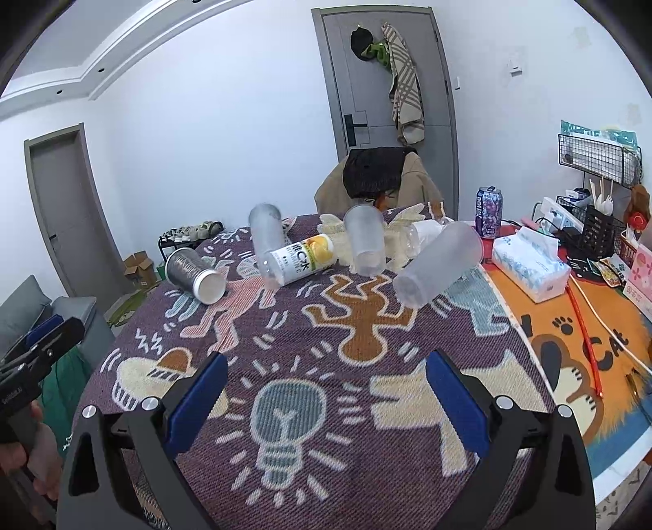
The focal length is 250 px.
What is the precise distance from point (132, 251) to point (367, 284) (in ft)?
9.486

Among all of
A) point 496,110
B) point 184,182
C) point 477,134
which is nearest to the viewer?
point 496,110

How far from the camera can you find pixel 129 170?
1693mm

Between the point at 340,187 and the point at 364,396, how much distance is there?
1.020m

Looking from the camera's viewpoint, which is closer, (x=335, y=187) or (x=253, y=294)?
(x=253, y=294)

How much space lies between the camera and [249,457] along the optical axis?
0.188m

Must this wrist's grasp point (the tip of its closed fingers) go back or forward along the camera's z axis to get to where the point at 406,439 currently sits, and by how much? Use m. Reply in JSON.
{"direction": "forward", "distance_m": 0.055}

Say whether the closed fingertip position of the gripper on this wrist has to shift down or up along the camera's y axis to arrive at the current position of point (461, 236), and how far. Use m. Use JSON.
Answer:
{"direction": "up", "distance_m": 0.102}

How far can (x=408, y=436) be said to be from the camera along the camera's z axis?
18.6 centimetres

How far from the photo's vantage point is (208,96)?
1389 millimetres

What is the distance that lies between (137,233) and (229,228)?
1168mm

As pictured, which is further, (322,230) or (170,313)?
(322,230)

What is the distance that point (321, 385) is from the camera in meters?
0.254

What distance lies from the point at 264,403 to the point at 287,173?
1.764m

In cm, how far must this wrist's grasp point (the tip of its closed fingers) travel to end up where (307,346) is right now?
18.8

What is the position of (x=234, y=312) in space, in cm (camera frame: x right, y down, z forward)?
(-15.1, 5.5, 39.1)

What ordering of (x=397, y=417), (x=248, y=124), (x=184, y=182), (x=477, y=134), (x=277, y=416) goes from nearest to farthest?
1. (x=397, y=417)
2. (x=277, y=416)
3. (x=477, y=134)
4. (x=248, y=124)
5. (x=184, y=182)

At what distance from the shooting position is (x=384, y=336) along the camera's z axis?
0.302 meters

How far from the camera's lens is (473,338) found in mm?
266

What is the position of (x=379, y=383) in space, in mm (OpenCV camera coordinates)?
(57, 110, 243)

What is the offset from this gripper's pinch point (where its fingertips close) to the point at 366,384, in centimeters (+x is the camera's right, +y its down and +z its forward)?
(4.2, 7.5, 11.7)

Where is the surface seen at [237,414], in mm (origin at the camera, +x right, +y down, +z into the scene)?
(-96, 146, 232)

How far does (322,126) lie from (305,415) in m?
1.782

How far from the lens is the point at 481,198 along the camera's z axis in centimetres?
44.8

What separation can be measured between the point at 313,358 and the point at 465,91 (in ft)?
5.791

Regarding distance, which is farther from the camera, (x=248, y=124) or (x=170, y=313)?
(x=248, y=124)

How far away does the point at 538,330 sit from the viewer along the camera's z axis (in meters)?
0.250
